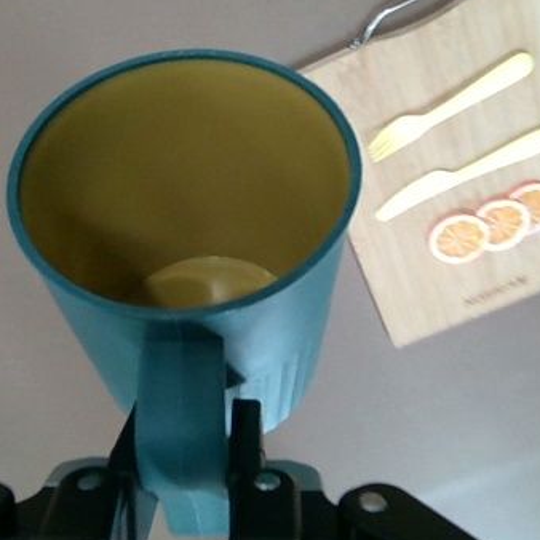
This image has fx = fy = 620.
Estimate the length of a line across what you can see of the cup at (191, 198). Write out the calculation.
Real size ≈ 11.0 cm
Edge pixels: (121, 62), (296, 403)
Size in pixels = √((296 − 121)² + (403 − 62)²) = 383 px
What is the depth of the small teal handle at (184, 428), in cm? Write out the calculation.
Real size ≈ 1.8 cm
Edge pixels: (136, 429), (225, 428)
Size in pixels = √((225 − 136)² + (429 − 428)²) = 89 px
Distance = focal length × real size ÷ size in pixels = 620 × 1.8 ÷ 89 = 12.5 cm
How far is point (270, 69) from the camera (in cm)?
16.8
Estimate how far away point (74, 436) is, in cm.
71.8
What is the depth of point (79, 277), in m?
0.189
